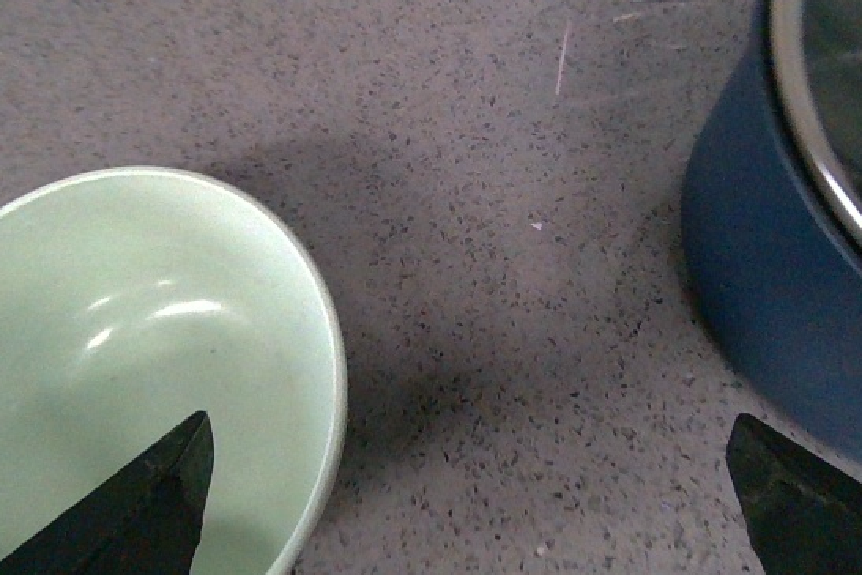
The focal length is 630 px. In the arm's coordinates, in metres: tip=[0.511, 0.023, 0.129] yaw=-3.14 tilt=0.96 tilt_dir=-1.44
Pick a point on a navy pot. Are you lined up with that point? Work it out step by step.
Navy pot: at (798, 298)
Going straight down, the gripper lands at: (480, 490)
Offset right in the image ~ 0.072 m
Offset up in the image ~ 0.034 m
Image right, in the arm's axes = (cos(yaw), sin(yaw)) = (cos(-3.14), sin(-3.14)) = (-1.000, -0.002)
Image up, in the arm's axes = (-sin(yaw), cos(yaw)) = (0.002, -1.000)
Move = offset right * image right + offset up * image up = 0.072 * (-1.000, -0.002) + 0.034 * (0.002, -1.000) = (-0.072, -0.034) m
Goal = tip + move = (0.511, 0.023) + (-0.072, -0.034) = (0.439, -0.011) m
Distance to move = sqrt((-0.072)**2 + (-0.034)**2) = 0.080 m
Lined up (within 0.02 m)? 0.080 >= 0.02, so no
